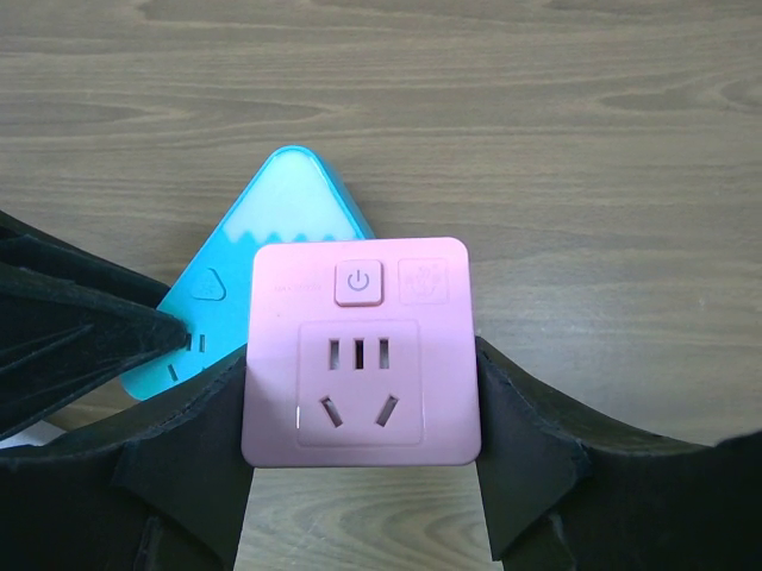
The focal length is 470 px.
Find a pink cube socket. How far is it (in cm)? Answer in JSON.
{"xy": [361, 353], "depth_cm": 11.9}
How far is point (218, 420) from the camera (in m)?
0.10
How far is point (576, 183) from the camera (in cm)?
23.2
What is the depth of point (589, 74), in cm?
24.2
